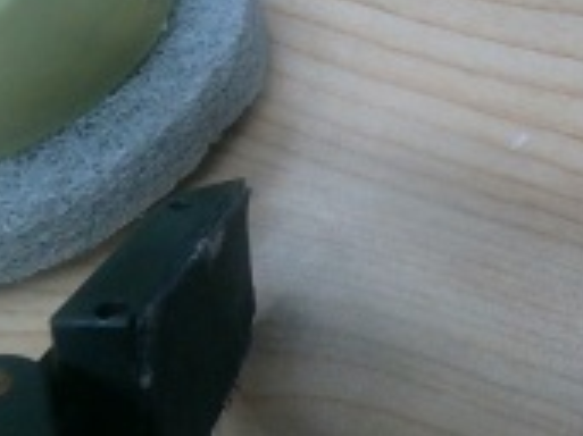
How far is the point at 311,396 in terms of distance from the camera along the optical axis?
10.5 centimetres

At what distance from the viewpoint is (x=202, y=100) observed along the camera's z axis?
112 millimetres

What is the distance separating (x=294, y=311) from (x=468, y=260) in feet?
0.090

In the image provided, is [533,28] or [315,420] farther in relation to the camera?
[533,28]

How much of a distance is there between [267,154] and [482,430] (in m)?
0.055

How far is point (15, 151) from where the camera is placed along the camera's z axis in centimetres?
10.5

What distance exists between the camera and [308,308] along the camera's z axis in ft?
0.363

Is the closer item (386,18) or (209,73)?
(209,73)

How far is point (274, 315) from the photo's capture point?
0.365 ft

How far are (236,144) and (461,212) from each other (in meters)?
0.039

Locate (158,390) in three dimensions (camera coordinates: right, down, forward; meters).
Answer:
(-0.011, 0.015, 0.067)

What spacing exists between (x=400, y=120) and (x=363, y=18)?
2.4cm

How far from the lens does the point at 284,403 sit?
10.5 cm

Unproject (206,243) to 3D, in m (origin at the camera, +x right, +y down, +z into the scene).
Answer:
(-0.008, 0.003, 0.078)

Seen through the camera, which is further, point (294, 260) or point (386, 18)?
point (386, 18)

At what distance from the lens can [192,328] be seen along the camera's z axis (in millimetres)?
74

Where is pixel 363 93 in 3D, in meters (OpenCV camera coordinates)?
(0.013, -0.022, 0.128)

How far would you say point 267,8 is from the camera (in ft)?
0.458

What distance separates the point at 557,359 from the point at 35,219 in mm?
74

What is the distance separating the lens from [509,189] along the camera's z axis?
0.115 metres
